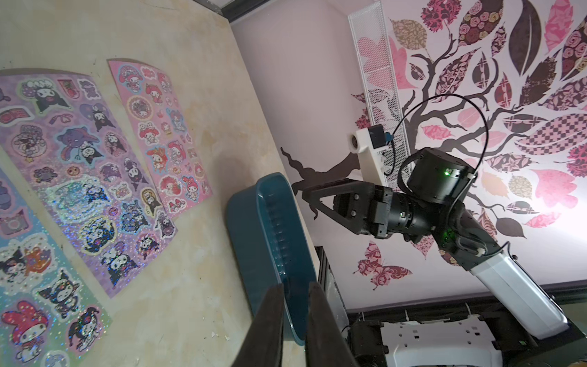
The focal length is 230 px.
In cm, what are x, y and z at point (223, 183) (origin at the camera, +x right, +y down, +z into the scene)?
(-11.4, -0.2, 38.0)

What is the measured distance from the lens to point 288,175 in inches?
30.30

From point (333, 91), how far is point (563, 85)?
21.71 inches

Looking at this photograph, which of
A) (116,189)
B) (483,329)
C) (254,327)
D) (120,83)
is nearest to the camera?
(254,327)

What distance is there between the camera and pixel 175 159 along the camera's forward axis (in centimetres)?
28.7

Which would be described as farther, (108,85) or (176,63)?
(176,63)

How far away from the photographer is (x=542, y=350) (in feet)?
1.24

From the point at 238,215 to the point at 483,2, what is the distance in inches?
28.00

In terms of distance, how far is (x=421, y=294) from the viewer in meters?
0.85

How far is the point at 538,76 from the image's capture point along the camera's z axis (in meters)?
0.56

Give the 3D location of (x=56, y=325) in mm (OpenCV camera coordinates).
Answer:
(-155, 87, 158)

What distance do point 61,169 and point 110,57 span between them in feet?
0.43

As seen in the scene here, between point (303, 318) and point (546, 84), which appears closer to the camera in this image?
point (303, 318)

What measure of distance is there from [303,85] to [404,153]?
34.2 centimetres

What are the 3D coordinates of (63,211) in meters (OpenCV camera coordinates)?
(-0.172, 0.019, 0.175)

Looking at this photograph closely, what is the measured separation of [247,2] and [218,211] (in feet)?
1.75

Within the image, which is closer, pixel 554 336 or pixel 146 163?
pixel 146 163

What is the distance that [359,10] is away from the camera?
55.0cm

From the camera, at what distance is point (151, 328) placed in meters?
0.22

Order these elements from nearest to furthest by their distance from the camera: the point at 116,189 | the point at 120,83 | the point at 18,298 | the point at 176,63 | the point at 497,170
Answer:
the point at 18,298
the point at 116,189
the point at 120,83
the point at 176,63
the point at 497,170

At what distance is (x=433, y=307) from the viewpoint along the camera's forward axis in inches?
32.79

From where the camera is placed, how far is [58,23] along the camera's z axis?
0.643 ft

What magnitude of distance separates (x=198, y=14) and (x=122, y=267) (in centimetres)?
44.0
